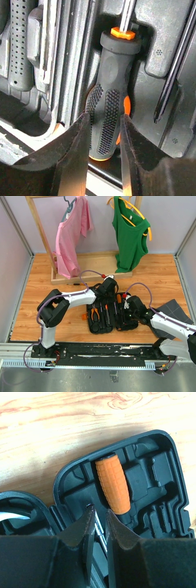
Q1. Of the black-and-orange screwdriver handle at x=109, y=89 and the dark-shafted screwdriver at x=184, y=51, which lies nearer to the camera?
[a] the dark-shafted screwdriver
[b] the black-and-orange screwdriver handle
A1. a

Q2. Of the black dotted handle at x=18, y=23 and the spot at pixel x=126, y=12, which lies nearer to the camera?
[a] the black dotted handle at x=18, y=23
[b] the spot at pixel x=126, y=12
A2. b

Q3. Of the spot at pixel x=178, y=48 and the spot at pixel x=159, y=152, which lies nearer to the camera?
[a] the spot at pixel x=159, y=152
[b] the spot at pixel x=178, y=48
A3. a

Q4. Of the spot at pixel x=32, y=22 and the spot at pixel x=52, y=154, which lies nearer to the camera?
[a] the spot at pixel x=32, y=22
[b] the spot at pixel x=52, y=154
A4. b

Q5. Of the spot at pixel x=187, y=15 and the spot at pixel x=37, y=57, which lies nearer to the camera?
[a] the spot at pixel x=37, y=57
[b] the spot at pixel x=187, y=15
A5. b

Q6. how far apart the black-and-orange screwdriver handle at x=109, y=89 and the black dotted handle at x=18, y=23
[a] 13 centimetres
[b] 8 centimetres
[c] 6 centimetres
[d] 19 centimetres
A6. b

